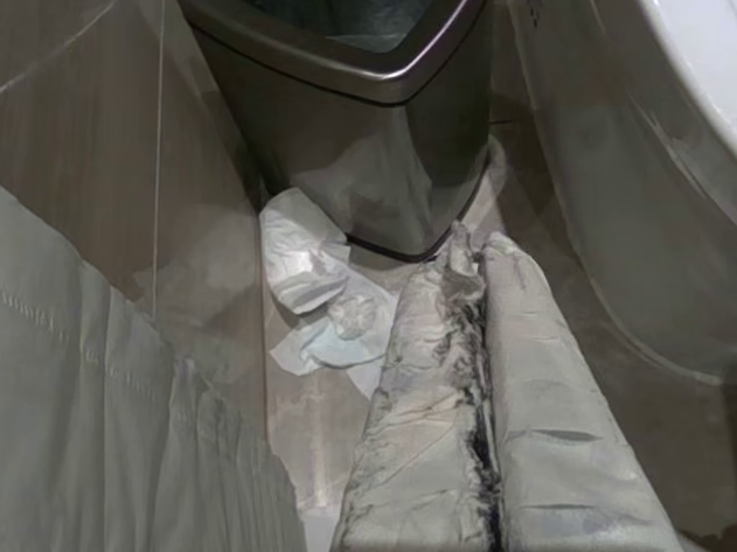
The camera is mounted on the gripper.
**Question:** I'm checking: the metal waste bin @ (342, 57) further than 100 centimeters from the camera? True or false?
**Answer:** False.

**Question:** Camera-to-spot at pixel (472, 209) range?
**Answer:** 87.5 centimeters.

**Question:** Looking at this photo, what's the depth of the spot at pixel (694, 330)?
**Answer:** 69.3 centimeters.

**Question:** Give the 3D distance separating the spot at pixel (694, 330) and the metal waste bin @ (342, 57).
**Answer:** 40.5 centimeters.

**Question:** Distance of the spot at pixel (652, 349) from the lens?
**Answer:** 77.5 centimeters.

**Question:** Which of the spot at pixel (363, 287) and the spot at pixel (714, 544) is at the front, depth-wise?
**Answer:** The spot at pixel (714, 544).

